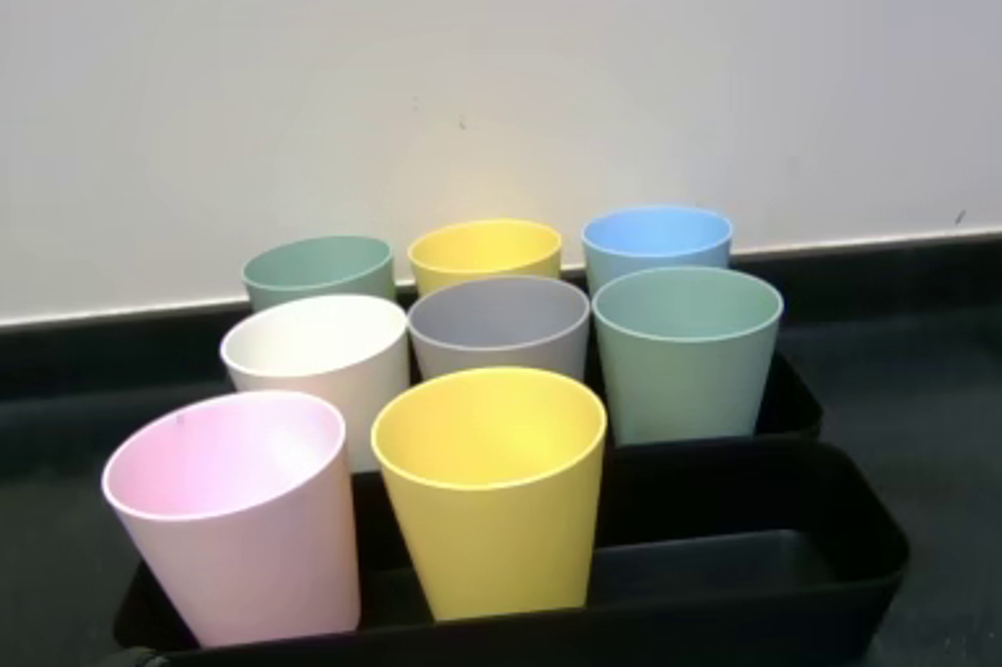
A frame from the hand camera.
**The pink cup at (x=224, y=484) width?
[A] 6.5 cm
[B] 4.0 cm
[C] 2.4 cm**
[A]

